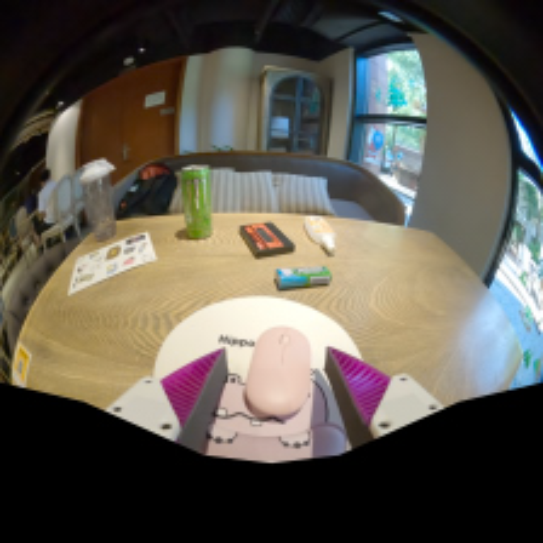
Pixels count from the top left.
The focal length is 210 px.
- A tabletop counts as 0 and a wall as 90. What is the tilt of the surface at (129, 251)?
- Approx. 0 deg
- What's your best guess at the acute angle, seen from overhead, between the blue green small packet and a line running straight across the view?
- Approx. 11 deg
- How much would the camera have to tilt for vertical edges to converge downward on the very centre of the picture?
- Approx. 54 deg
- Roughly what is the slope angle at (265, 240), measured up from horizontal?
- Approx. 0 deg
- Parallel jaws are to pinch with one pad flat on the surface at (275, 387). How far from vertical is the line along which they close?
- Approx. 2 deg
